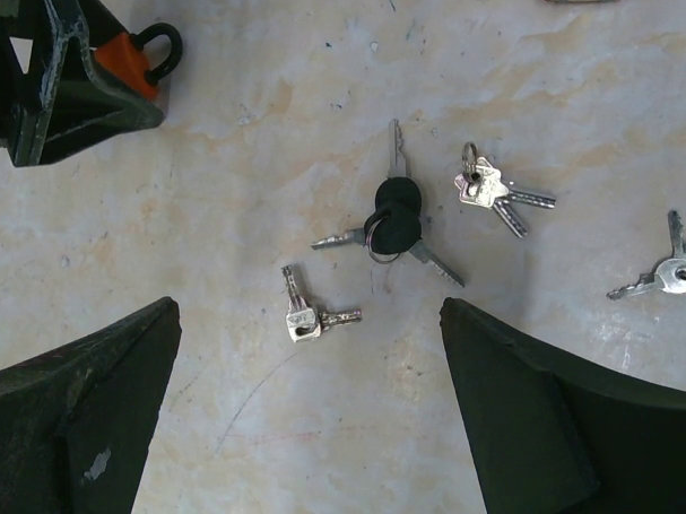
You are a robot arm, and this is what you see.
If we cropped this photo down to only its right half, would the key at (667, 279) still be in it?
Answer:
yes
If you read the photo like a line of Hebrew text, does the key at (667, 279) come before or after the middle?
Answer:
before
